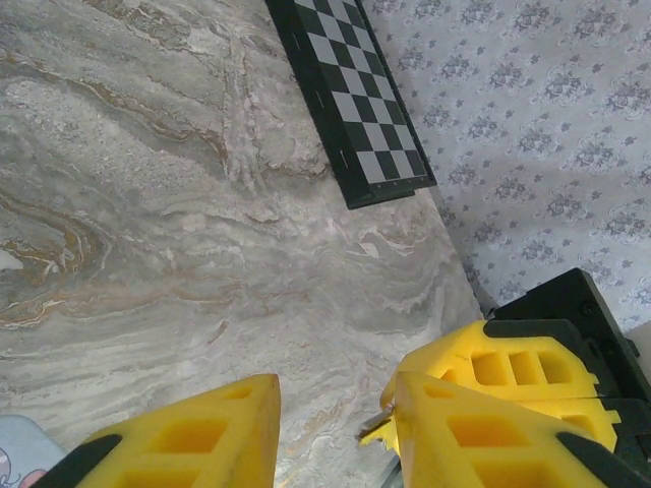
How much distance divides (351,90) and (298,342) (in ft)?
1.059

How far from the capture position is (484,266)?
0.737 metres

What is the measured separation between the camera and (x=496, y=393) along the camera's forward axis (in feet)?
0.371

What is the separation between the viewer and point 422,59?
0.714m

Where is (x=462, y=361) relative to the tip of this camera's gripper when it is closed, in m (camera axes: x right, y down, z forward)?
(0.037, -0.001, 0.024)

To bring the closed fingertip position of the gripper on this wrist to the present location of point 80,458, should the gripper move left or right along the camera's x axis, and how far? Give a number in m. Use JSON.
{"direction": "left", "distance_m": 0.038}

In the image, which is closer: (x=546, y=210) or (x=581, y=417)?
(x=581, y=417)

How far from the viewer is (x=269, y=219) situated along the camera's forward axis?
0.393 meters

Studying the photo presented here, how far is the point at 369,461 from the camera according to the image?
38.5cm

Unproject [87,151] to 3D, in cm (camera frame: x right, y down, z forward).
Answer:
(-17.6, -6.7, 28.6)

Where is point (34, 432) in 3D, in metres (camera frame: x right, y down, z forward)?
(-0.120, 0.076, 0.159)

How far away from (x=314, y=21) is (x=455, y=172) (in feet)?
1.212

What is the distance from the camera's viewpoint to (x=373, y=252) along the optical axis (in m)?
0.502

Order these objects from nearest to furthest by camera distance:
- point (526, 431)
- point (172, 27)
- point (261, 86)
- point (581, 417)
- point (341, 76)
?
point (526, 431) → point (581, 417) → point (172, 27) → point (261, 86) → point (341, 76)

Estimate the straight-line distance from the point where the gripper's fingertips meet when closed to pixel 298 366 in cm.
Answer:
28.0

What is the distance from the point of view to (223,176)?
0.369m

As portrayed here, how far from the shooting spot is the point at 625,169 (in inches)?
22.83

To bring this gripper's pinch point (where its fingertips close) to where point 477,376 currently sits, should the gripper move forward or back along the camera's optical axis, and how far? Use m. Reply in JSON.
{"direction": "forward", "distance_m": 0.030}

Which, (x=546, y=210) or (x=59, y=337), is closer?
(x=59, y=337)

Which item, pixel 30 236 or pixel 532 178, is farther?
pixel 532 178

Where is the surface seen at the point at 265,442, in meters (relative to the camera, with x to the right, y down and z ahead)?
(-0.012, 0.037, 0.075)

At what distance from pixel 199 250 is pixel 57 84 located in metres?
0.157

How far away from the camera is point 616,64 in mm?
558

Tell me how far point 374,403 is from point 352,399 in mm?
34

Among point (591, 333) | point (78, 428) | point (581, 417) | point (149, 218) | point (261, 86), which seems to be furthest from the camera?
point (261, 86)

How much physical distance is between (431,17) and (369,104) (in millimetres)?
287
